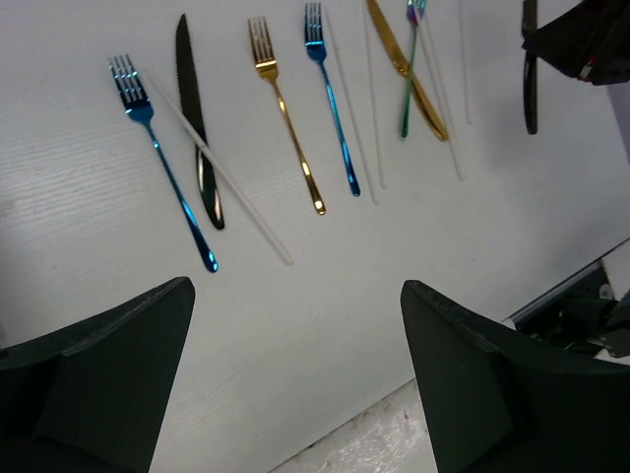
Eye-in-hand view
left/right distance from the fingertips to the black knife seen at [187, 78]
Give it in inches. From here, 4.6 in left.
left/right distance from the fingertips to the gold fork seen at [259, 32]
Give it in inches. From here, 2.0 in left.
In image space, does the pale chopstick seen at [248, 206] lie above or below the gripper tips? The pale chopstick seen at [248, 206] appears above the gripper tips in the image.
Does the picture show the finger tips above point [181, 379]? Yep.
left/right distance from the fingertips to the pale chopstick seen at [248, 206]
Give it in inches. From here, 2.3 in left.
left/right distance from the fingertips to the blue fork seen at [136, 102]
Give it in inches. From here, 6.3 in left.
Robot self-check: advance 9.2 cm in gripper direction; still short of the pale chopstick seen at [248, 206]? Yep
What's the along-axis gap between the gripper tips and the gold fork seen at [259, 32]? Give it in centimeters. Looks like 34.4 cm.
